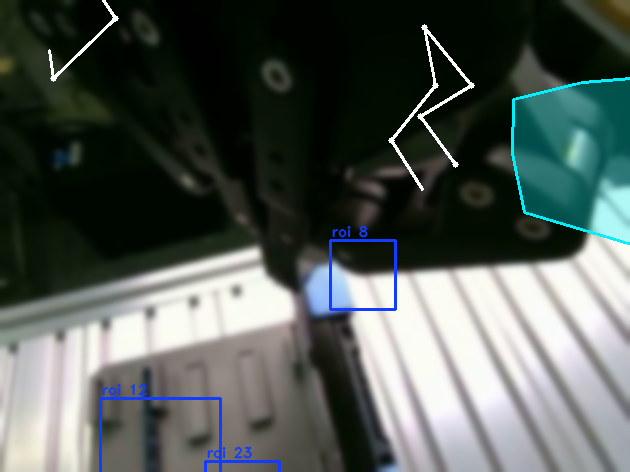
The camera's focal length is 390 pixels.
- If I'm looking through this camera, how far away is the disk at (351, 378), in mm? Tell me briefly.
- 171 mm.
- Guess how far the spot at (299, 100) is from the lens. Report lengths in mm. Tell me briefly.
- Somewhere near 67 mm.
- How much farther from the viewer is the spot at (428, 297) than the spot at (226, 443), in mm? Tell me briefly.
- About 71 mm further away.
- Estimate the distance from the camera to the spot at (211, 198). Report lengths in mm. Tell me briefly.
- It's roughly 1282 mm from the lens.
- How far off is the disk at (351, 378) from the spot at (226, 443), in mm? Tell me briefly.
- That's roughly 167 mm.
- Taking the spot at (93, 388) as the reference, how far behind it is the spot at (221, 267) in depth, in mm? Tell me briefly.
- Around 89 mm, I think.
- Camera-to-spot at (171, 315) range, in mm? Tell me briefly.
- Its depth is about 349 mm.
